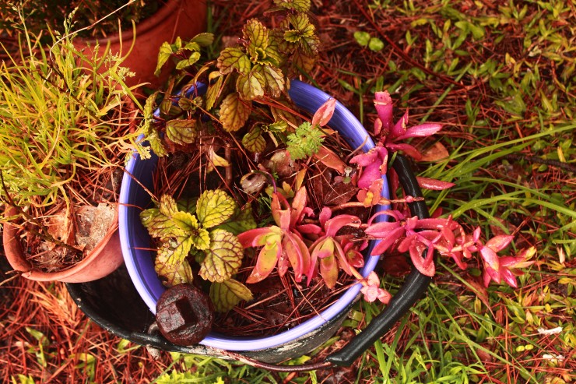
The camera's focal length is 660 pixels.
The rusty square bolt measures 53 millimeters across.
The breadth of the green leafy plant at pixel (201, 243) is about 116 millimeters.
